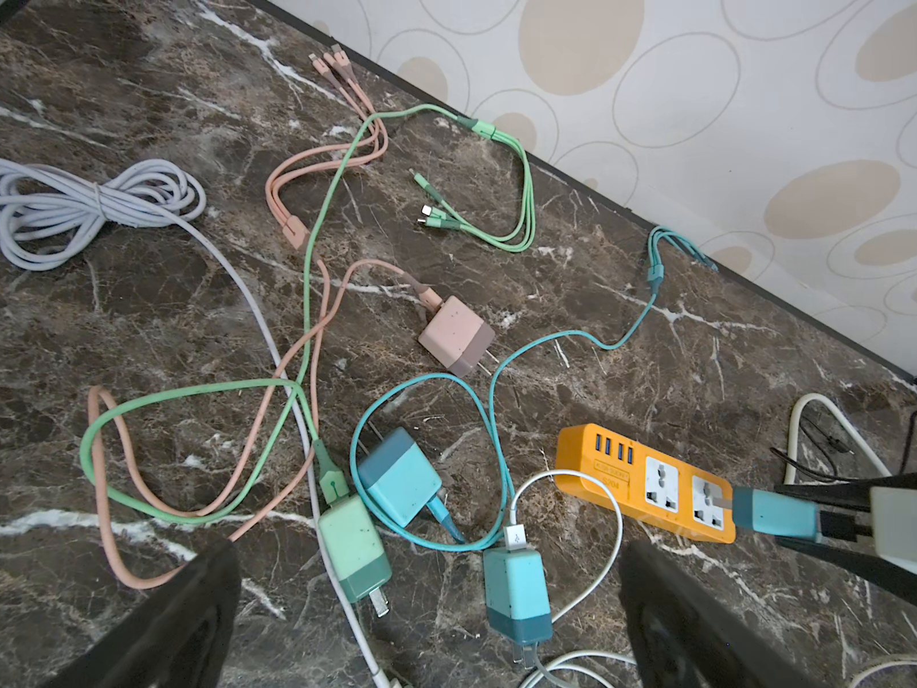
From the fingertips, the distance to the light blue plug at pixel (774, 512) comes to 305 mm.
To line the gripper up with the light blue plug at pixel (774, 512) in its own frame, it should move 245 mm to the right and 132 mm down.
